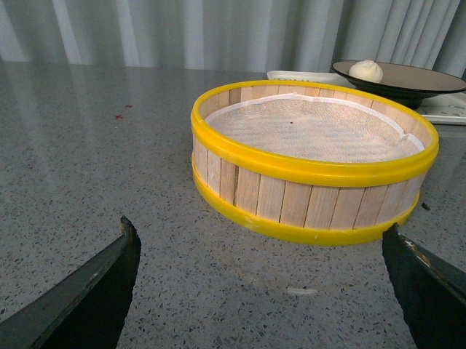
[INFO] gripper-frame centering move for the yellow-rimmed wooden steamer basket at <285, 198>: right: 3 cm, down: 4 cm
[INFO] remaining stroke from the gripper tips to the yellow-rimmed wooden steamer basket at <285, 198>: 9 cm
